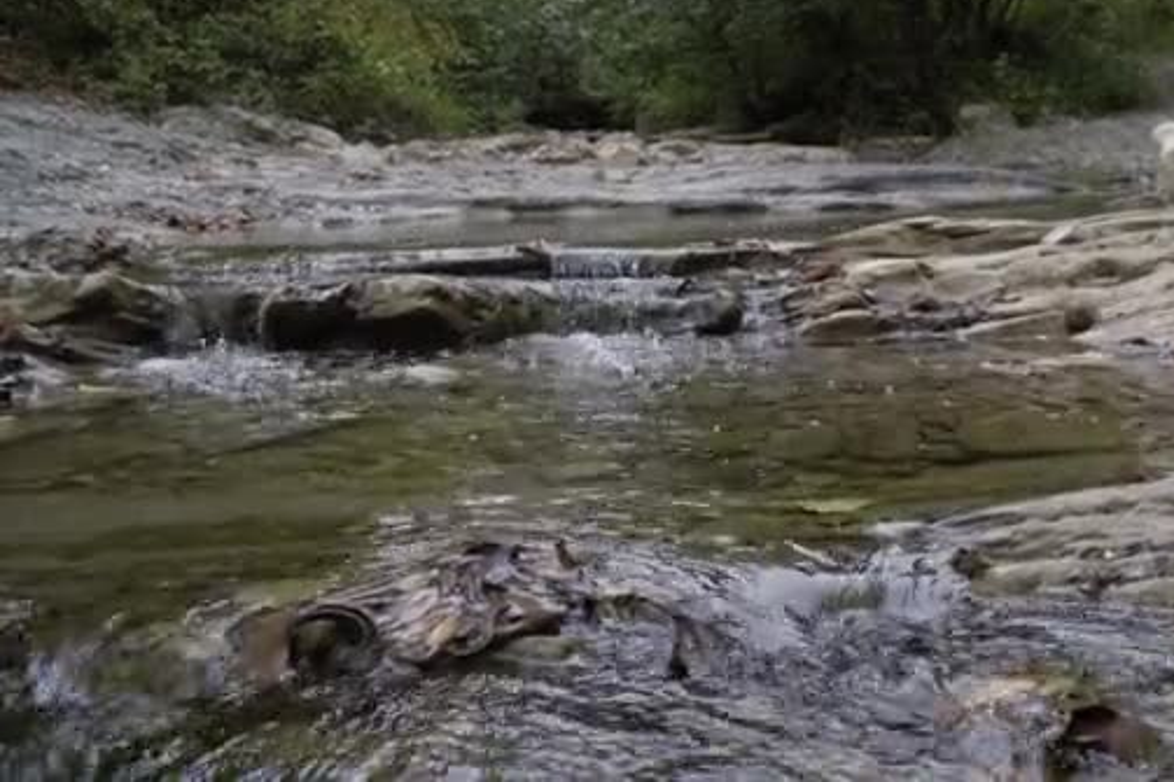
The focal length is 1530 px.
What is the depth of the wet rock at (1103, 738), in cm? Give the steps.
Edge pixels: (1052, 739), (1156, 737)
Physical size: about 16.5 cm
Size in the image = sqrt((1156 - 1052)^2 + (739 - 737)^2) = 104 px
Depth = focal length * physical size / size in the image = 1530 * 16.5 / 104 = 242.7 cm
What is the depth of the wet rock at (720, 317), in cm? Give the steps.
Edge pixels: (699, 335), (743, 299)
Physical size: about 26.4 cm
Size in the image = sqrt((743 - 699)^2 + (335 - 299)^2) = 57 px
Depth = focal length * physical size / size in the image = 1530 * 26.4 / 57 = 708.6 cm
